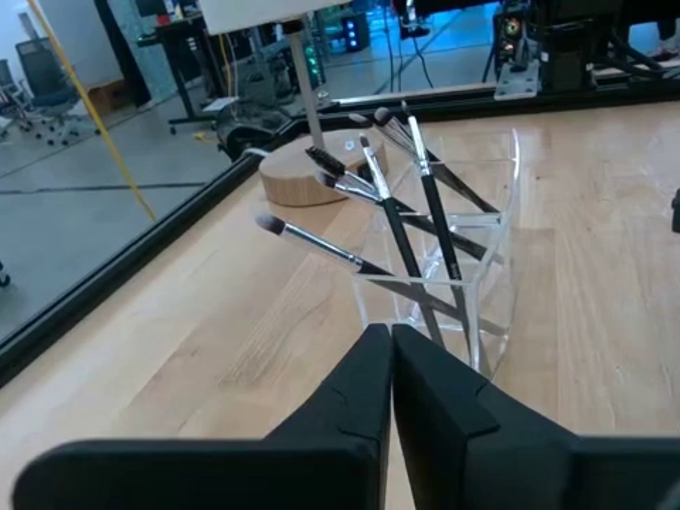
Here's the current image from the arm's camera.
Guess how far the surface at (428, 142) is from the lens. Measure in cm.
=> 54.9
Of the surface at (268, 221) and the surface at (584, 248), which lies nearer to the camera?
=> surface at (268, 221)
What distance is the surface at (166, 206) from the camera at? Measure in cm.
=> 291.9
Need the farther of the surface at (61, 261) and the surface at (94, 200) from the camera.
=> surface at (94, 200)
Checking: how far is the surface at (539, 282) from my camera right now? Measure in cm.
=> 29.3
